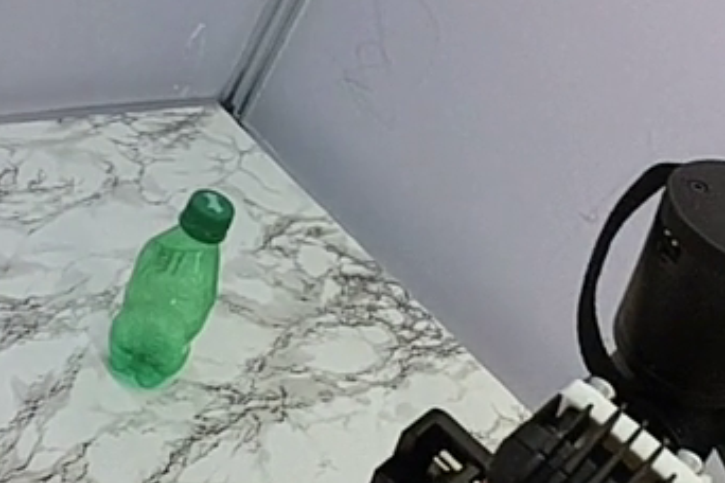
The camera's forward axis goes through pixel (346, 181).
Q1. What translation vector, in m, points from the camera to the green bottle? Axes: x right, y down, z forward.
A1. (-0.110, 0.063, 0.449)

